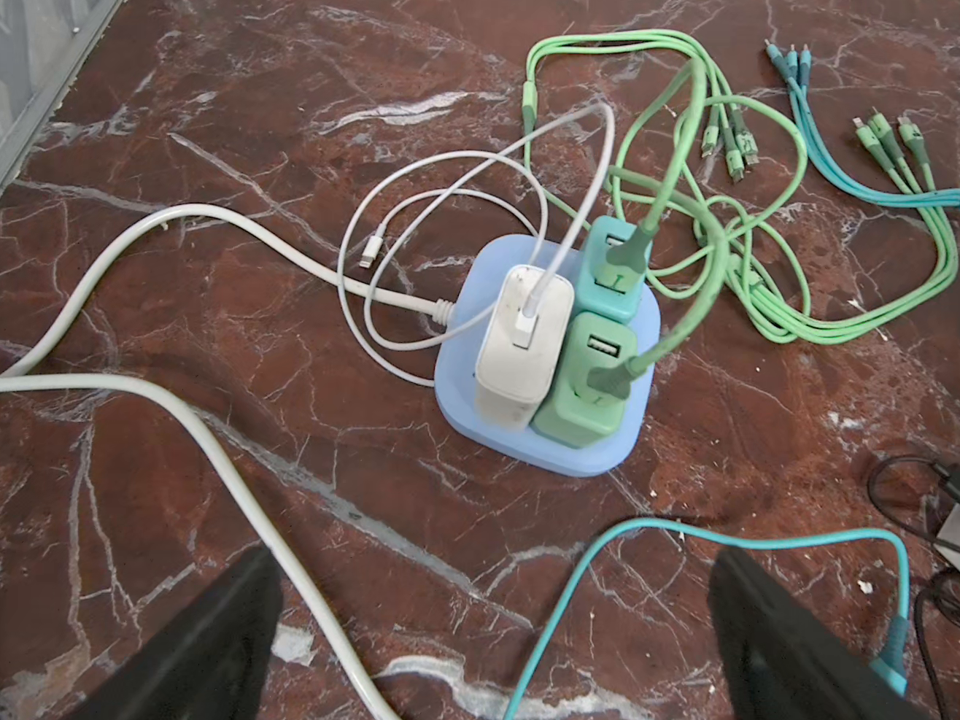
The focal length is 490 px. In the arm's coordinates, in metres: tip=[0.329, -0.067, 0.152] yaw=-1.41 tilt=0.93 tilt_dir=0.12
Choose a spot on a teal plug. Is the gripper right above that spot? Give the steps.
Teal plug: at (607, 279)
Going straight down, the gripper lands at: (472, 567)
Offset right in the image: about 0.050 m
Offset up in the image: about 0.093 m
Image right, in the arm's axes = (cos(yaw), sin(yaw)) = (cos(-1.41), sin(-1.41)) = (0.160, -0.987)
Image up, in the arm's axes = (-sin(yaw), cos(yaw)) = (0.987, 0.160)
Move = offset right * image right + offset up * image up = 0.050 * (0.160, -0.987) + 0.093 * (0.987, 0.160) = (0.100, -0.034) m
Goal = tip + move = (0.329, -0.067) + (0.100, -0.034) = (0.429, -0.101) m
Distance to move = sqrt(0.100^2 + (-0.034)^2) = 0.106 m
Lined up (within 0.02 m)? 0.106 >= 0.02, so no
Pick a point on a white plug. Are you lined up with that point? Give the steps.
White plug: at (519, 351)
Going straight down, the gripper lands at: (472, 567)
Offset right in the image: about 0.013 m
Offset up in the image: about 0.063 m
Image right, in the arm's axes = (cos(yaw), sin(yaw)) = (cos(-1.41), sin(-1.41)) = (0.160, -0.987)
Image up, in the arm's axes = (-sin(yaw), cos(yaw)) = (0.987, 0.160)
Move = offset right * image right + offset up * image up = 0.013 * (0.160, -0.987) + 0.063 * (0.987, 0.160) = (0.064, -0.003) m
Goal = tip + move = (0.329, -0.067) + (0.064, -0.003) = (0.393, -0.070) m
Distance to move = sqrt(0.064^2 + (-0.003)^2) = 0.064 m
Lined up (within 0.02 m)? 0.064 >= 0.02, so no
